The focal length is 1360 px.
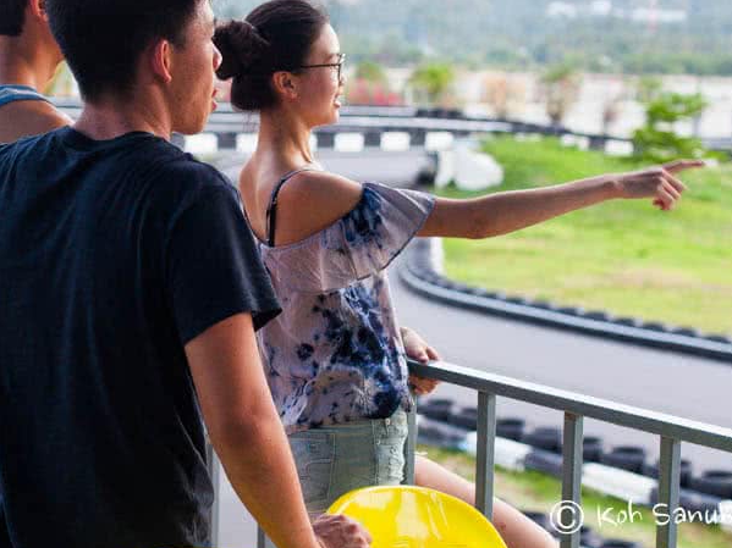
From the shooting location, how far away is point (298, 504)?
3.69 ft

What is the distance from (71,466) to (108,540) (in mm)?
72

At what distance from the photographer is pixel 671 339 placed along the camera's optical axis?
38.2 ft

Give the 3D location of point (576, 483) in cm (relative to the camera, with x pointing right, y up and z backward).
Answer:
(24, -24, -161)

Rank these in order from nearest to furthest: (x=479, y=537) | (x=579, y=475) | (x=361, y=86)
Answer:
(x=479, y=537) < (x=579, y=475) < (x=361, y=86)

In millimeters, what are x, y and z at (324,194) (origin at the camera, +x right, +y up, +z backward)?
(-53, 101, -1721)

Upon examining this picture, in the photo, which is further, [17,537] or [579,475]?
[579,475]

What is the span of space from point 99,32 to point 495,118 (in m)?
35.9

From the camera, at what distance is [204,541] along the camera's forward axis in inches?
48.1

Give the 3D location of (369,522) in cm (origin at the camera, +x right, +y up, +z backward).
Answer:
(0, -23, -128)

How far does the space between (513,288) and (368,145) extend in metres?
6.21

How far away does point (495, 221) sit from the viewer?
1.76m

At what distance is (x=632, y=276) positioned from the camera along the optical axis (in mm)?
26111

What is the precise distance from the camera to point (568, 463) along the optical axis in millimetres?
1615

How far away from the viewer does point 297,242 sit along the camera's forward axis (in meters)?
1.72

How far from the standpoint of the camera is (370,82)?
170ft

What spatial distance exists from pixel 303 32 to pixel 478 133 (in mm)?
32384

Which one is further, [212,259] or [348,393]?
[348,393]

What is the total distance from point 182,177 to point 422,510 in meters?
0.42

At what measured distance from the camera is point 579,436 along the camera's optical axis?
1584 millimetres

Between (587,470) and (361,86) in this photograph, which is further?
(361,86)

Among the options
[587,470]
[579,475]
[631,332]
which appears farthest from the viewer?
[631,332]

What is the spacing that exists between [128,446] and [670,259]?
1102 inches
